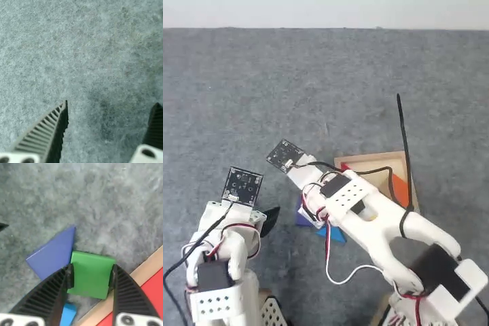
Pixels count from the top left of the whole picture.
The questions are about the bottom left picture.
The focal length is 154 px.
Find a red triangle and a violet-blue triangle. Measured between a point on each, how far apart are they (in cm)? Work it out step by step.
Red triangle: at (159, 289), depth: about 12.9 cm
Violet-blue triangle: at (54, 255), depth: about 12.2 cm
Offset in the image plane: about 9.1 cm
Depth offset = 12.9 - 12.2 = 0.7 cm
Straight-line distance = sqrt(offset in the image plane^2 + depth offset^2) = sqrt(9.1^2 + 0.7^2) = 9.1 cm
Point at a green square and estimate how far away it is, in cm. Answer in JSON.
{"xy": [91, 279], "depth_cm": 12.5}
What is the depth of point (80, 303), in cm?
13.8
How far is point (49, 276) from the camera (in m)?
0.105
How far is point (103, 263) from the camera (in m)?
0.122
